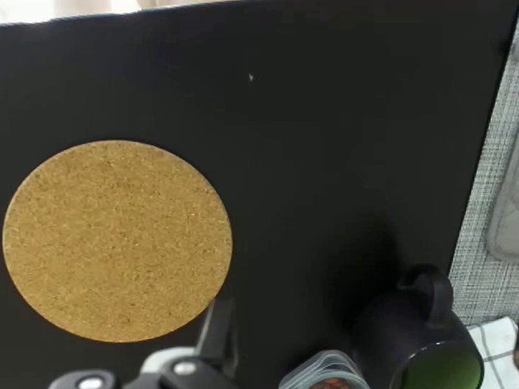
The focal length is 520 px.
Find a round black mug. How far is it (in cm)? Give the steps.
Pixel: (403, 337)
Edge pixels: (364, 379), (463, 324)
Size in the image = √((463 - 364)² + (379 - 324)²) = 113 px
Physical size ≈ 10.0 cm
Distance from the camera = focal length · physical size / size in the image = 520 · 10.0 / 113 = 46.0 cm
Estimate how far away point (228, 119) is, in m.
0.424
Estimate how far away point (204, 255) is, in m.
0.462
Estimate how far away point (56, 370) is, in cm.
49.0
